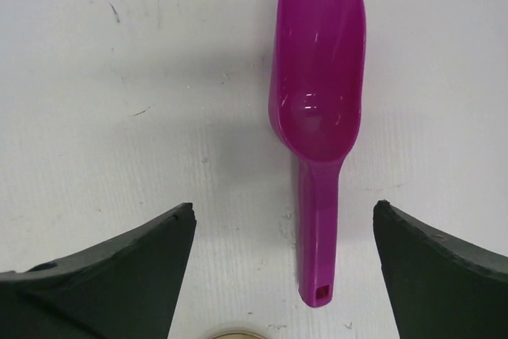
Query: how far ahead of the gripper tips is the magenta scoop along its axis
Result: It's 77 millimetres.
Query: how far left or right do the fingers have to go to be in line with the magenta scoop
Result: 19 millimetres right, approximately.
